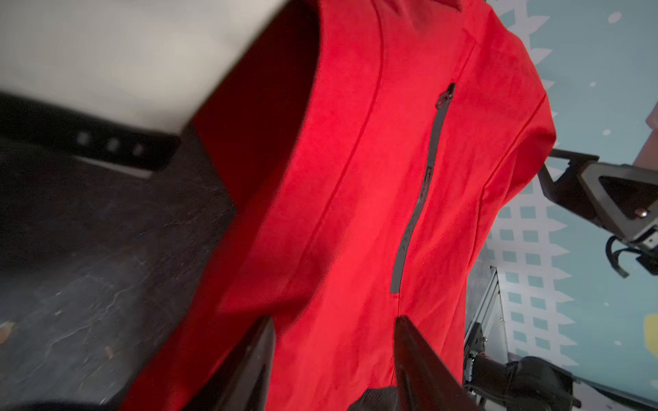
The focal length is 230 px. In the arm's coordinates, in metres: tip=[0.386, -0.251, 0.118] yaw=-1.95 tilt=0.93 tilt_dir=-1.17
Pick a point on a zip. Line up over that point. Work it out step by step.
Zip: pixel (433, 151)
Going straight down, the gripper lands at: (236, 287)
Gap right in the picture ≈ 0.144 m
Gap up in the picture ≈ 0.107 m
Picture right, in the arm's axes = (cos(yaw), sin(yaw)) = (cos(-1.95), sin(-1.95)) = (-0.370, -0.929)
Picture up, in the arm's axes = (-sin(yaw), cos(yaw)) = (0.929, -0.370)
Move = gap right * picture right + gap up * picture up = 0.144 * (-0.370, -0.929) + 0.107 * (0.929, -0.370) = (0.046, -0.173) m
Target = tip + move = (0.386, -0.251) + (0.046, -0.173) = (0.432, -0.424) m
Distance to move = sqrt(0.046^2 + (-0.173)^2) = 0.179 m
Lined up to begin with (within 0.02 m)? 0.179 >= 0.02, so no
